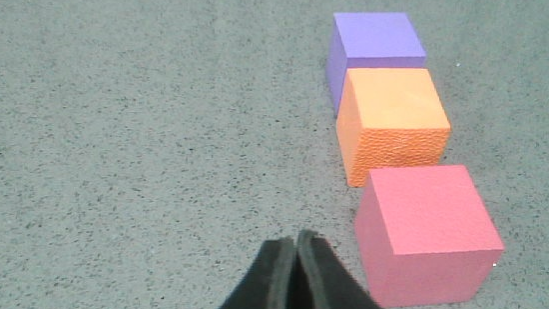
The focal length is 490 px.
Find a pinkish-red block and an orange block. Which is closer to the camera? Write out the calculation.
Pinkish-red block: at (429, 243), depth ~ 25.2 cm
Orange block: at (394, 124), depth ~ 31.5 cm
Comparison: 25.2 < 31.5
Answer: pinkish-red block
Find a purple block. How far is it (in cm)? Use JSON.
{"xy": [367, 39], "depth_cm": 38.1}
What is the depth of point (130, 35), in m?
0.466
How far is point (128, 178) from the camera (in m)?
0.345
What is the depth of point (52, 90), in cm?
40.4
